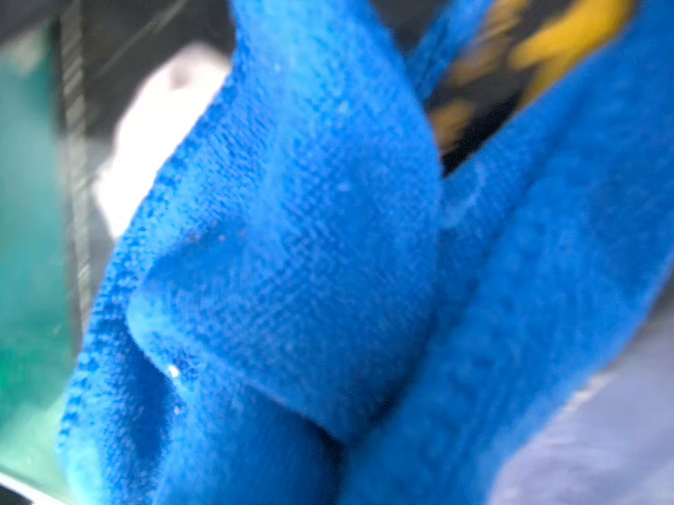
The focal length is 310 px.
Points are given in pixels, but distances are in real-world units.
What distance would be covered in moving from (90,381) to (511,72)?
0.398 ft

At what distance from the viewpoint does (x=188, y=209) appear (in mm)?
70

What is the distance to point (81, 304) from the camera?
10.5 cm

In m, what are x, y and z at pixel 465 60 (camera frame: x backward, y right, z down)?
(-0.069, 0.027, -0.039)

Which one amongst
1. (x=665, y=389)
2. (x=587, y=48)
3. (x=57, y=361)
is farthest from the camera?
(x=57, y=361)

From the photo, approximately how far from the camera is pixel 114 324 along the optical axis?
7.5 cm

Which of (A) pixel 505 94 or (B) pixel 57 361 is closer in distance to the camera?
(A) pixel 505 94

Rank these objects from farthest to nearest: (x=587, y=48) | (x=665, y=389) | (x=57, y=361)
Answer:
1. (x=57, y=361)
2. (x=665, y=389)
3. (x=587, y=48)

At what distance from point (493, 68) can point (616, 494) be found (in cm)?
13.5

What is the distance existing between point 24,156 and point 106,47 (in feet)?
0.148

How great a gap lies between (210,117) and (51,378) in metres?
0.140

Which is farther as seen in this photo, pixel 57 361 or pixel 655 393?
pixel 57 361

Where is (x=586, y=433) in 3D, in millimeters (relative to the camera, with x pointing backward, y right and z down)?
(-106, 76, 52)

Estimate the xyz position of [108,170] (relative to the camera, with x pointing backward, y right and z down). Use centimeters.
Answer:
(-8.3, -6.6, -2.2)

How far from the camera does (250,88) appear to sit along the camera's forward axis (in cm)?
6.4

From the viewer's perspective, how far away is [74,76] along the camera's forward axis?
0.073 m

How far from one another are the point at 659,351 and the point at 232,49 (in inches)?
5.13

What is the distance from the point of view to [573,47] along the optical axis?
0.067m

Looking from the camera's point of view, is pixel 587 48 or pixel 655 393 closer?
pixel 587 48

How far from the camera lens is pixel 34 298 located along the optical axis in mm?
108

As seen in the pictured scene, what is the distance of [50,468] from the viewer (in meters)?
0.166

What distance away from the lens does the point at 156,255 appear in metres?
0.072
